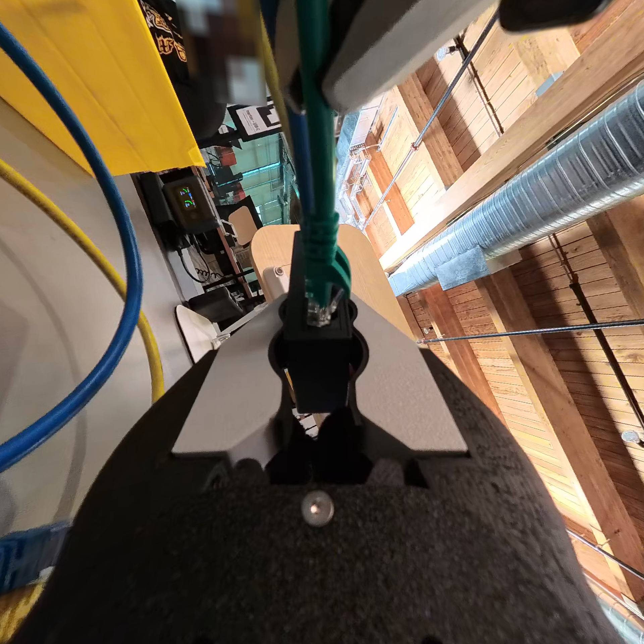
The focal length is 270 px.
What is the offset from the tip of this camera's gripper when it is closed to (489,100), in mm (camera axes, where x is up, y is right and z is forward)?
(2106, 1607, 2438)

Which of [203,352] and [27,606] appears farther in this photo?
[203,352]

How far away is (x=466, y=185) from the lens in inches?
99.44

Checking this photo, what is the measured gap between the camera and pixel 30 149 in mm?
183

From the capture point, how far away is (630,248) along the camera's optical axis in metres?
1.800

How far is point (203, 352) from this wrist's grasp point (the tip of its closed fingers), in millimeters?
267

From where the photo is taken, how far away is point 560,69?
1.843 meters

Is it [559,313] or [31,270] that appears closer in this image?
[31,270]

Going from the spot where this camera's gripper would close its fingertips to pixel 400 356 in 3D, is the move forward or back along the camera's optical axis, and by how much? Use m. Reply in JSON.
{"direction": "back", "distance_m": 0.061}

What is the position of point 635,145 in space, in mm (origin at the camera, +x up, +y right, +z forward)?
(814, 1441, 1243)

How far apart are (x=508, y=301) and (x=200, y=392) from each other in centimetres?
367.4

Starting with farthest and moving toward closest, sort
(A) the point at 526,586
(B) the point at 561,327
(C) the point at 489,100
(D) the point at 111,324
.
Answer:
1. (C) the point at 489,100
2. (B) the point at 561,327
3. (D) the point at 111,324
4. (A) the point at 526,586

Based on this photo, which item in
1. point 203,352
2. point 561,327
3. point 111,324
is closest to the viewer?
point 111,324

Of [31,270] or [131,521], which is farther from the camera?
[31,270]

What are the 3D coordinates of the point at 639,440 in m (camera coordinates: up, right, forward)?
(-1.052, 2.821, 2.398)

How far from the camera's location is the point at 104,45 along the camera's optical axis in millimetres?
161

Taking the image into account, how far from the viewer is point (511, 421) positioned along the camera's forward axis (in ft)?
13.486

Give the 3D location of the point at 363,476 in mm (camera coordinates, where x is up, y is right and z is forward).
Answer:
(-50, 13, 87)

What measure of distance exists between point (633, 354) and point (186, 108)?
3583 mm

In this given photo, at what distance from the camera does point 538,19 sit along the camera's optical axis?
11.9cm

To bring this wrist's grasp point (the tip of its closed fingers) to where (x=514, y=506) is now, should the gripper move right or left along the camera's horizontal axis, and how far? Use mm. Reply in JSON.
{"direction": "right", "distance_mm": 39}

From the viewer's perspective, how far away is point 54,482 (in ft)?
0.358

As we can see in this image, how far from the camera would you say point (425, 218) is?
325.0cm

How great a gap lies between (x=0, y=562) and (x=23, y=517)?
2.5 cm

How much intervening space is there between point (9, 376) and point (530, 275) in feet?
12.147

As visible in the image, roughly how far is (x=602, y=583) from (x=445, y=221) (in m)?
4.741

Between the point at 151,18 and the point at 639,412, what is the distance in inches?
162.03
